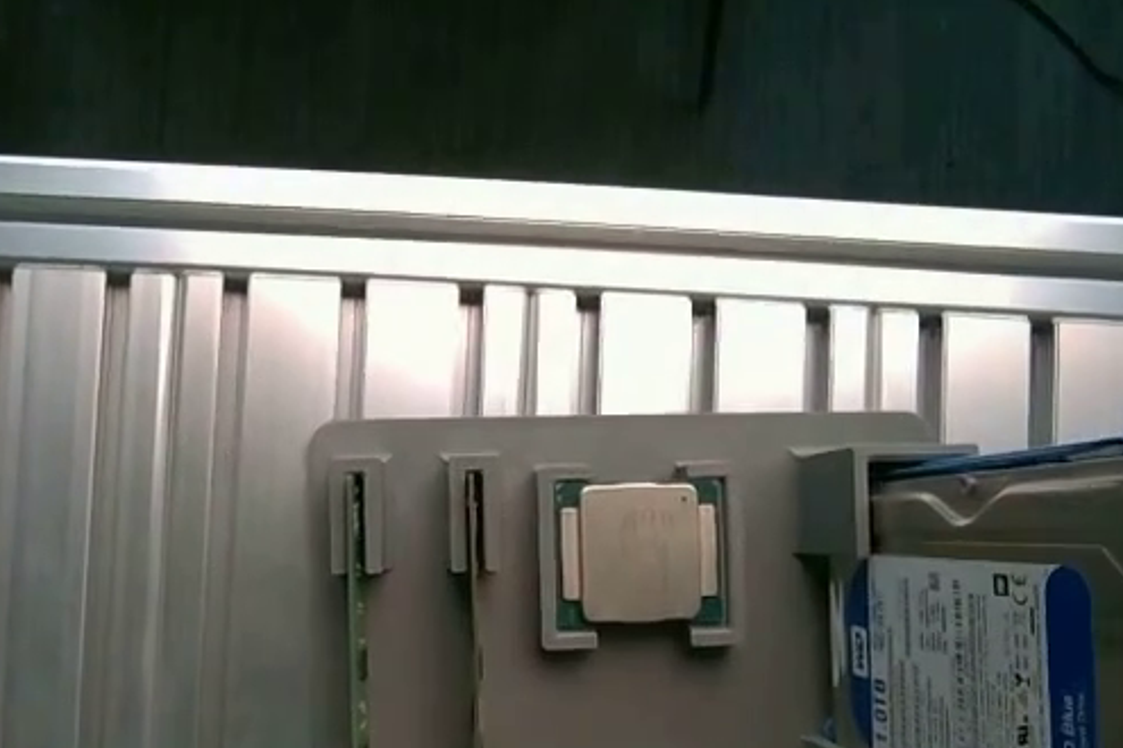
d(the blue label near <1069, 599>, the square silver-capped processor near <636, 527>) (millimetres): 120
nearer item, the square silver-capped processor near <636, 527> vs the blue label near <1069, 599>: blue label
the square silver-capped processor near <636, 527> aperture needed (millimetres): 37
